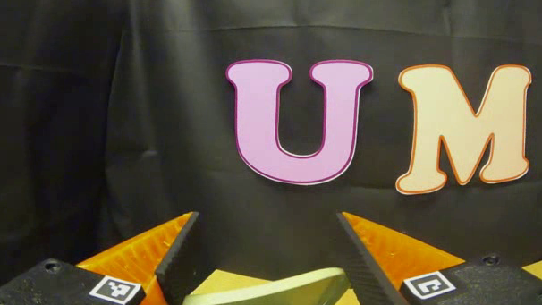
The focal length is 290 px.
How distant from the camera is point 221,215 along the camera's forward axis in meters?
0.655

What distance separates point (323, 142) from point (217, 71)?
0.908 feet

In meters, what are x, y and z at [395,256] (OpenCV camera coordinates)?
(0.052, 0.053, 0.106)

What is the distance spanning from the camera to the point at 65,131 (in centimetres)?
48.2

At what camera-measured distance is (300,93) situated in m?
0.533

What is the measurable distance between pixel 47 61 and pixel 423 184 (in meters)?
0.788

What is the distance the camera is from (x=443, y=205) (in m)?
0.514

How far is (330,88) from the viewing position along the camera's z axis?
51.2 centimetres

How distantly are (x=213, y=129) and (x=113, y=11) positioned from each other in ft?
1.367

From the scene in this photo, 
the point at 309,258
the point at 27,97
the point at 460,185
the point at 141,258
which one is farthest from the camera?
the point at 309,258

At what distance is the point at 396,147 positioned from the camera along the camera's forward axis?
1.679 feet

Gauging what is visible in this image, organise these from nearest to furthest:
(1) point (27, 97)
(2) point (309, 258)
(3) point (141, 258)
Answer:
(3) point (141, 258), (1) point (27, 97), (2) point (309, 258)

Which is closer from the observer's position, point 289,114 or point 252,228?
point 289,114

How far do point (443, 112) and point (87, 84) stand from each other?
74.9cm

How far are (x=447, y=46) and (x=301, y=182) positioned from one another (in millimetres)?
434

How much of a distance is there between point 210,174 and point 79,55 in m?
0.420

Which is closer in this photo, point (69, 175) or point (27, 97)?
point (27, 97)

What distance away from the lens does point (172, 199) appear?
0.687m

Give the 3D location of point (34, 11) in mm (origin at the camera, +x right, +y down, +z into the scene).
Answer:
(-437, -253, 314)

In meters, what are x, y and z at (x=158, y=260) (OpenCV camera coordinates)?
(-0.046, 0.055, 0.107)

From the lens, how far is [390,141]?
1.681 ft

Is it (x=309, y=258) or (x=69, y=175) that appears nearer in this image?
(x=69, y=175)

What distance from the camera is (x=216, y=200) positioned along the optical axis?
0.648 metres
